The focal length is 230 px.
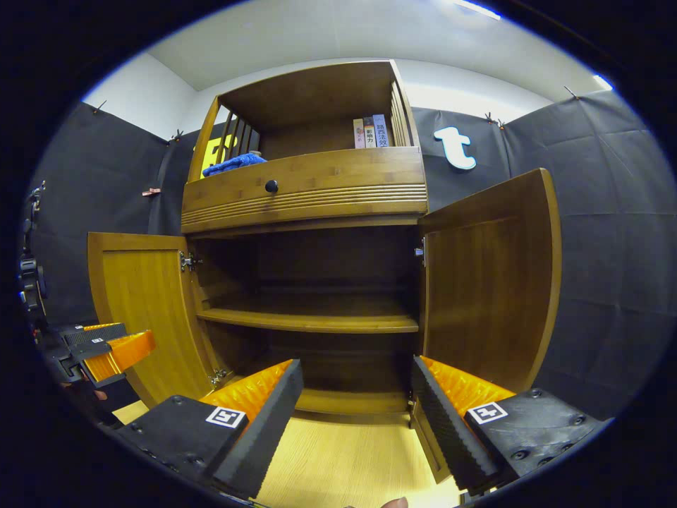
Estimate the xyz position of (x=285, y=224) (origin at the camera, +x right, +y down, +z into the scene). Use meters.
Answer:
(-0.104, -0.067, 0.433)

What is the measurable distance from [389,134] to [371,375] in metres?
0.92

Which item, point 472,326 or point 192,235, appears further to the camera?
point 192,235

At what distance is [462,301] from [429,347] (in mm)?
165

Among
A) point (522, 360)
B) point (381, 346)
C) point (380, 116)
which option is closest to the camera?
point (522, 360)

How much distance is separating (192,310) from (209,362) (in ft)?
0.59

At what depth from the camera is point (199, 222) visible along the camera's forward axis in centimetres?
44.8

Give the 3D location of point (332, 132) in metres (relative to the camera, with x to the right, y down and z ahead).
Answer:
(-0.031, -0.547, 0.778)

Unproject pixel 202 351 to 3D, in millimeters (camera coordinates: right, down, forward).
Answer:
(-373, 292, 474)

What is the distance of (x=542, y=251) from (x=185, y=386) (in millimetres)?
686

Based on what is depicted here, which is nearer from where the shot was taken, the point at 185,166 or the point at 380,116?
the point at 380,116

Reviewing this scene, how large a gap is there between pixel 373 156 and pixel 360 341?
71.1 cm

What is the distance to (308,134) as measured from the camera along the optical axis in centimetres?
79.3

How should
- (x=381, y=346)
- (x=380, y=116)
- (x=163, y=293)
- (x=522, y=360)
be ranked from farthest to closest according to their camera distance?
(x=381, y=346) → (x=380, y=116) → (x=163, y=293) → (x=522, y=360)

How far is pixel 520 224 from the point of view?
0.395 ft

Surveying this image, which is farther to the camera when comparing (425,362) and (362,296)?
(362,296)

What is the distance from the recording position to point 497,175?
2.842 ft

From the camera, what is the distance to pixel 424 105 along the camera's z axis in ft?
3.08

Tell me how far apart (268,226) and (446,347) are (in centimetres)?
40.2

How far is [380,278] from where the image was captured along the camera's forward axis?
0.79 meters

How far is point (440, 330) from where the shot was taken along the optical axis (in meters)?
0.30

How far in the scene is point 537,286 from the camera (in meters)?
0.10

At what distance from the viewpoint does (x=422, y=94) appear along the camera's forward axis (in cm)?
94.2
